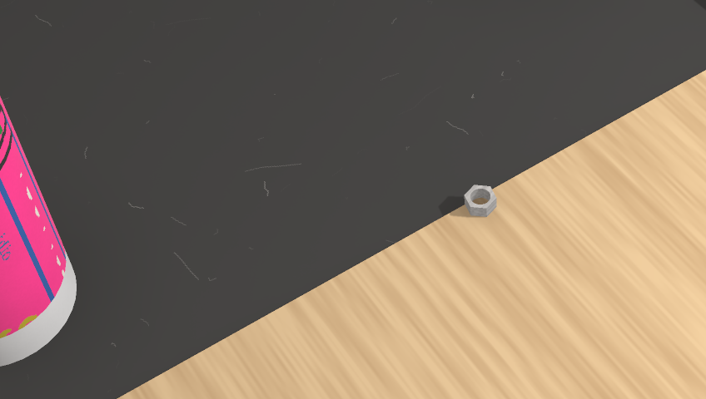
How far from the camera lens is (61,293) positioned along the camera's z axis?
0.47 m

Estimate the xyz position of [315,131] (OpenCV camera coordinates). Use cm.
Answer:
(-1.4, -2.5, 52.0)

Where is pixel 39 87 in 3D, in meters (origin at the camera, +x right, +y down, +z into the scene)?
(-0.120, -0.043, 0.547)

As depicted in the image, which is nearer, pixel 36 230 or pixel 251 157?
pixel 36 230

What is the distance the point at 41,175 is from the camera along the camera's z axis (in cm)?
51.9

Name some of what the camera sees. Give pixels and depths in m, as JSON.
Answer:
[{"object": "nut", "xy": [480, 194], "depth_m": 0.490}]

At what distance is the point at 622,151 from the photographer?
19.65 inches

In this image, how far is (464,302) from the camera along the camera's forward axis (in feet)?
1.53

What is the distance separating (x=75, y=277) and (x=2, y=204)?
0.234 feet

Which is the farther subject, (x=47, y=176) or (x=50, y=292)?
(x=47, y=176)

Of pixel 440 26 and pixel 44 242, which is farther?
pixel 440 26

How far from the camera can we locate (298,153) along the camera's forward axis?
0.51m

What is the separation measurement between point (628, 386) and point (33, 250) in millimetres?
190

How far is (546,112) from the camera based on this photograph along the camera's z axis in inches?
20.29

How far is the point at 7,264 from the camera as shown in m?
0.44

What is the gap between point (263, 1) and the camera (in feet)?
1.85

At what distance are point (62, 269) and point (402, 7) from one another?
17.4 centimetres
